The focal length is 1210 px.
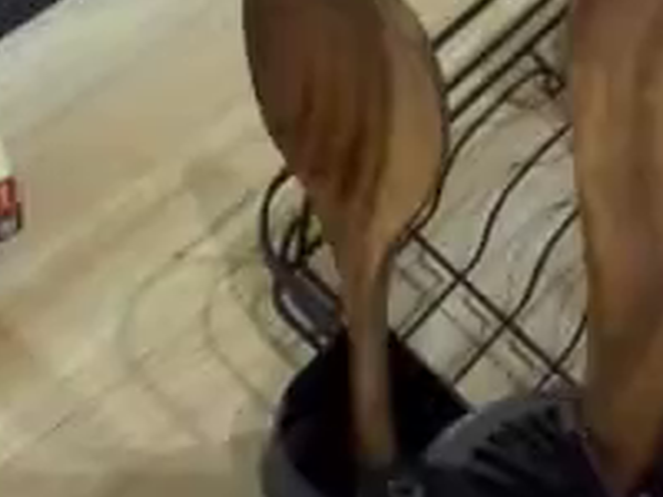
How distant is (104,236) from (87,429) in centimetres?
8.2

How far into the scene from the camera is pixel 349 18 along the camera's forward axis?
1.013ft

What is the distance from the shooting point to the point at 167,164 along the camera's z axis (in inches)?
20.55

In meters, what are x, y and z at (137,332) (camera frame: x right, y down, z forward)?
(-0.079, 0.035, 0.491)

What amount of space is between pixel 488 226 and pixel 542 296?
0.039m

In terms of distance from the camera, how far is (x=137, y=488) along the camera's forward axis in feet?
1.532

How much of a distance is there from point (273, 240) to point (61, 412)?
0.380 ft

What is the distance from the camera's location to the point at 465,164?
553mm

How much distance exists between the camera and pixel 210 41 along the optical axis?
21.60 inches

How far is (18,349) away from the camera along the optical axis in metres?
0.479

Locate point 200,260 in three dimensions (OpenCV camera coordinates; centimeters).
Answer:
(-5.5, 0.5, 50.8)

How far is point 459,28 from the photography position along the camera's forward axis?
1.885ft

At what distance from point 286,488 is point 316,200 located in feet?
0.293

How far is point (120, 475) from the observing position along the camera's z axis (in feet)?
1.535

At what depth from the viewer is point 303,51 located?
32.7cm

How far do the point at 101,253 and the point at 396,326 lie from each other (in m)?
0.128

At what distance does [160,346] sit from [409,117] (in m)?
0.213

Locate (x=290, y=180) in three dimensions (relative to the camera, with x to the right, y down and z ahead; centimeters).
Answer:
(-1.8, -2.9, 53.2)
